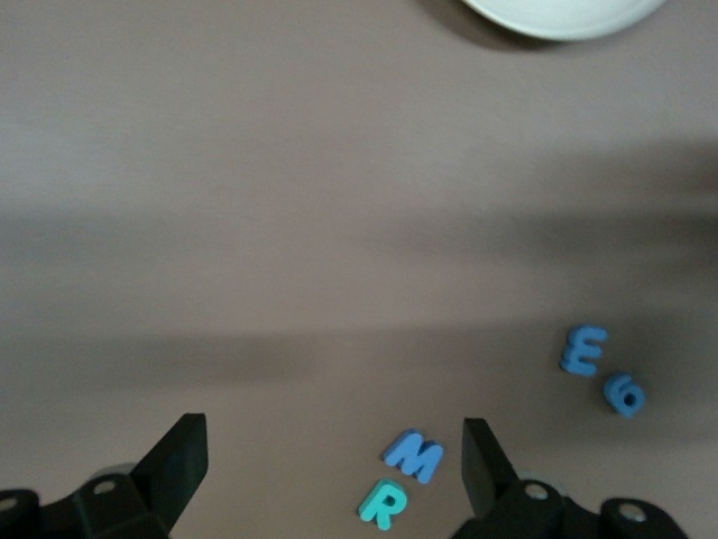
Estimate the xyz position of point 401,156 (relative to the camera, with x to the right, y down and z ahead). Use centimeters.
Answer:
(2.5, -7.6, 28.1)

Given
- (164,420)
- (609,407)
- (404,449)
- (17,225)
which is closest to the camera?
(17,225)

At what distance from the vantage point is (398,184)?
0.931 feet

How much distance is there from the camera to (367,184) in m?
0.281

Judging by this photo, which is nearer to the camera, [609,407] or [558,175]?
[558,175]

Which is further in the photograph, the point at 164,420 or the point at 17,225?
the point at 164,420

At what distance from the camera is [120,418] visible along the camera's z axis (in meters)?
0.288

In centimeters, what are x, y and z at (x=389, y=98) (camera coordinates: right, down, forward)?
(1.7, -11.1, 27.3)

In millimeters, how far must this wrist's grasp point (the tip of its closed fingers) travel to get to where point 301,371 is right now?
138

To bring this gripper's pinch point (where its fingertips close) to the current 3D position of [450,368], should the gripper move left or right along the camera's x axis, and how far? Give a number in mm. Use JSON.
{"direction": "right", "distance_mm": 74}

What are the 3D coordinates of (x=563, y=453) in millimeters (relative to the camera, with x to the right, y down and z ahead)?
(159, 141, 340)

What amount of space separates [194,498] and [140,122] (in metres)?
0.253

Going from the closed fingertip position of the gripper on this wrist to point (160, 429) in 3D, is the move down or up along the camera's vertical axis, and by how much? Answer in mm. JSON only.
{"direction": "down", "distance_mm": 43}

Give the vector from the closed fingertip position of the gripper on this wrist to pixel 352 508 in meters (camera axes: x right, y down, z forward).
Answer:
(0.003, 0.113, 0.160)

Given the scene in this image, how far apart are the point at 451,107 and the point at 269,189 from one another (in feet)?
0.419

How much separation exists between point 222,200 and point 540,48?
226mm

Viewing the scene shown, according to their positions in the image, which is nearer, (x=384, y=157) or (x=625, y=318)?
(x=384, y=157)

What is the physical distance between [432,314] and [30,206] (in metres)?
0.261

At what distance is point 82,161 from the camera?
0.842ft

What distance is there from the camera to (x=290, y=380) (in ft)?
0.981

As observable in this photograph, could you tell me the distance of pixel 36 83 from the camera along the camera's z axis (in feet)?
0.809

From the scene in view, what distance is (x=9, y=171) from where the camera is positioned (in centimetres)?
25.3

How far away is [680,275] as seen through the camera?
324mm

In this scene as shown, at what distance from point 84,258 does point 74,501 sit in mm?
207

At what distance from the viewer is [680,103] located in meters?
0.298

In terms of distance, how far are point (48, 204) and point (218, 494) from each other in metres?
0.221

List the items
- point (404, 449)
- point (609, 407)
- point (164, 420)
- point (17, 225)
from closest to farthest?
point (17, 225), point (164, 420), point (404, 449), point (609, 407)
